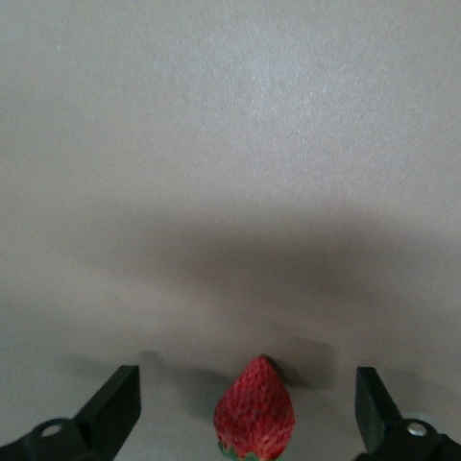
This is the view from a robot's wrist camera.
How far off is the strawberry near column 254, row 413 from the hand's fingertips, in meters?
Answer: 0.026 m
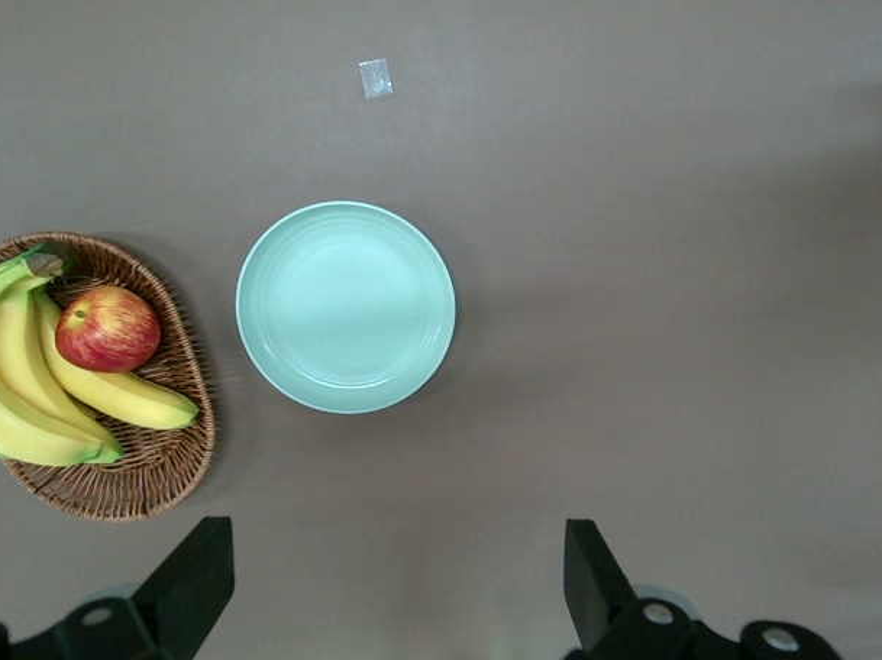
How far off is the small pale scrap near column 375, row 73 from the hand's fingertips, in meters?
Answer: 0.430 m
